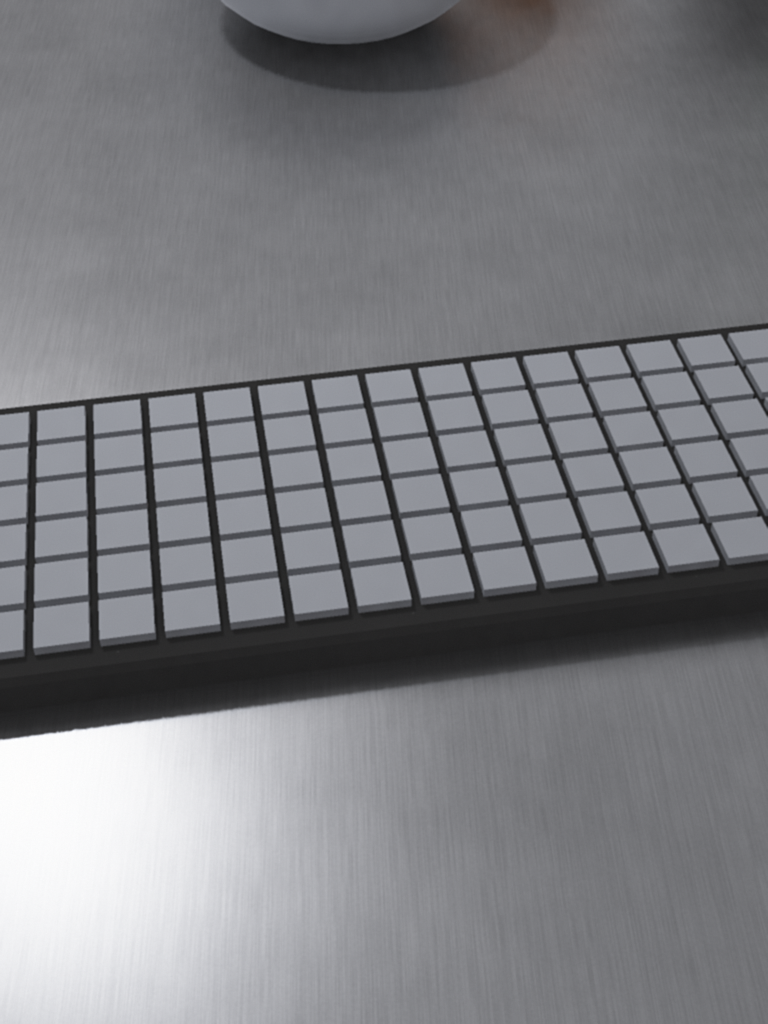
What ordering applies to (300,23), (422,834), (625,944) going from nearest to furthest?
(625,944) < (422,834) < (300,23)

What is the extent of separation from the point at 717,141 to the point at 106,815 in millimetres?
432

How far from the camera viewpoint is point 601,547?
452mm

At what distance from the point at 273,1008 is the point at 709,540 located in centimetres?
19.4

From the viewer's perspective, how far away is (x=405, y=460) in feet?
1.586

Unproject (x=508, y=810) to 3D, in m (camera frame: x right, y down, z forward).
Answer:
(0.034, 0.081, 0.401)

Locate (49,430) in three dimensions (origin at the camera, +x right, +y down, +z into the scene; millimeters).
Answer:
(-113, -28, 498)

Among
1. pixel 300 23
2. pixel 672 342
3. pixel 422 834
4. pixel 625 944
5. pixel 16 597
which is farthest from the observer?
pixel 300 23

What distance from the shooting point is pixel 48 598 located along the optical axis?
440mm

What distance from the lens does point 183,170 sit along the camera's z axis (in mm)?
658

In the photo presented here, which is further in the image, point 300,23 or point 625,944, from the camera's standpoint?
point 300,23

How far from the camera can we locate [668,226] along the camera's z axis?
0.617 meters

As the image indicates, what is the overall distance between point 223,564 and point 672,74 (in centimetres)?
40.2

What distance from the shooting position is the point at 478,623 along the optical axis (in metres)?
0.435

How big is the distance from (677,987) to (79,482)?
24.3 centimetres

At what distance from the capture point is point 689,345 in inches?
20.75

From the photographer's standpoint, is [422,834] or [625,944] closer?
[625,944]

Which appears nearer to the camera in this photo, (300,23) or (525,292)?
(525,292)

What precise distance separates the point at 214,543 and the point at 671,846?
167mm

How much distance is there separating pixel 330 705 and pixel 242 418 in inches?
4.68

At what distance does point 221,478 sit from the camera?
1.569 ft

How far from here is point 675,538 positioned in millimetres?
454

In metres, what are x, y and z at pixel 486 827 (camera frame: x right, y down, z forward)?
(0.028, 0.085, 0.397)
